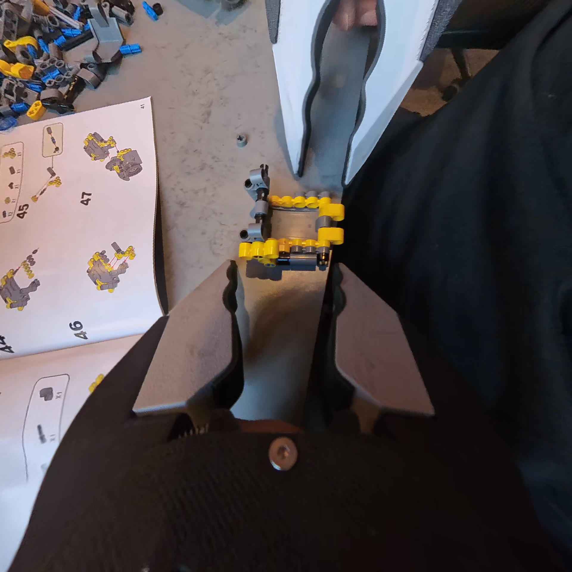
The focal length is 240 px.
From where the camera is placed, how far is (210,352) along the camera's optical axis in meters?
0.077

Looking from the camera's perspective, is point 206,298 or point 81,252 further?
point 81,252

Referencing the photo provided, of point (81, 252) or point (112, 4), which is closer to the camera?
point (81, 252)

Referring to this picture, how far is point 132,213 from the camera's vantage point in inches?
6.26

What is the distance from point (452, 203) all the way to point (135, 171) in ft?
0.662

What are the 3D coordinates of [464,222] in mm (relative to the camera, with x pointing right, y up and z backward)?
(83, 30, -112)

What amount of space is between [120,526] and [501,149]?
0.582ft

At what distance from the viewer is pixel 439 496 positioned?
0.044 m

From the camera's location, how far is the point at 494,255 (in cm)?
10.1

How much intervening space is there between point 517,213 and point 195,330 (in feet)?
0.443

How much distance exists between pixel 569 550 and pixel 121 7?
0.446 m

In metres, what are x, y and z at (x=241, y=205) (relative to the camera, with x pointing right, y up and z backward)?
(-0.030, 0.055, -0.163)

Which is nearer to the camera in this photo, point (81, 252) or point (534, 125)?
point (534, 125)

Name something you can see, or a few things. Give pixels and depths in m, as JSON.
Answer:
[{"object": "table", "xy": [201, 77], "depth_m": 0.189}]

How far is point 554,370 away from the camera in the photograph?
0.274 feet

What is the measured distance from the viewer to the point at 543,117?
10.1 cm

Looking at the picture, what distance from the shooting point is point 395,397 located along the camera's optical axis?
0.064 metres

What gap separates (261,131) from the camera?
0.572 feet
